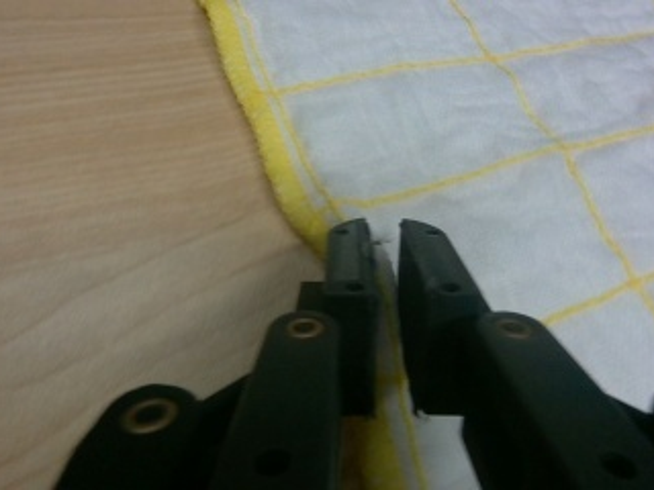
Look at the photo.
Of the two, the cloth at pixel (544, 154) and the surface at (450, 31), the farther is the surface at (450, 31).
The depth offset of the surface at (291, 225) relative to the surface at (446, 288) is 38 millimetres.
The Euclidean distance from the cloth at pixel (544, 154) to the surface at (258, 201) measures 90 millimetres.
Going straight from the surface at (446, 288) to the surface at (291, 225) covers 50 millimetres.
The depth of the surface at (97, 231) is 108 millimetres.
